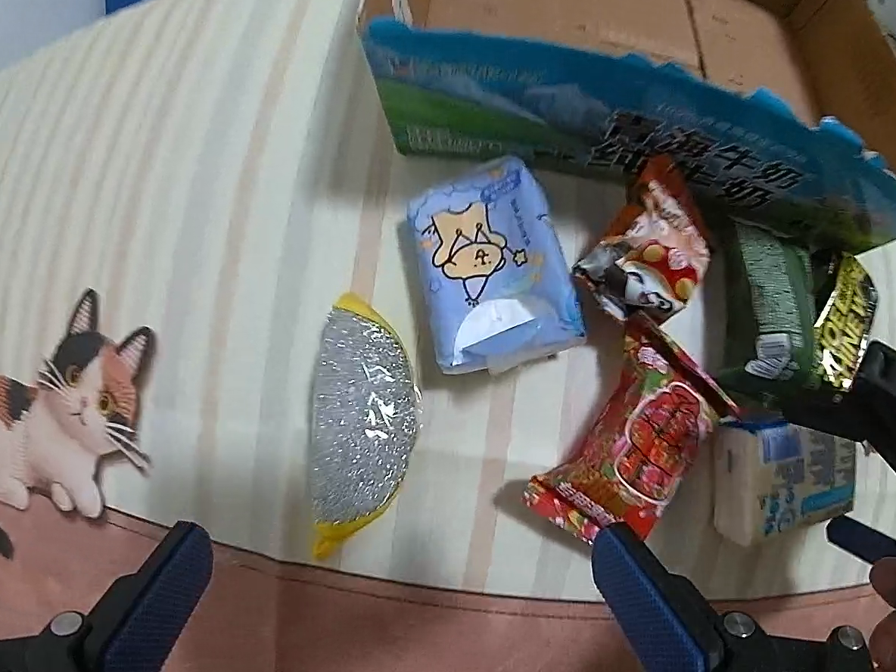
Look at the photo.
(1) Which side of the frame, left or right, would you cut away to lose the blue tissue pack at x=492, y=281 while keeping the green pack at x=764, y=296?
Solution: left
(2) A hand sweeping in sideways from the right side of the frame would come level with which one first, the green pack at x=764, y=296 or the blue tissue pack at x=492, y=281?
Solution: the green pack
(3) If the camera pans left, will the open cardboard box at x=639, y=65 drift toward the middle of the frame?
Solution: no
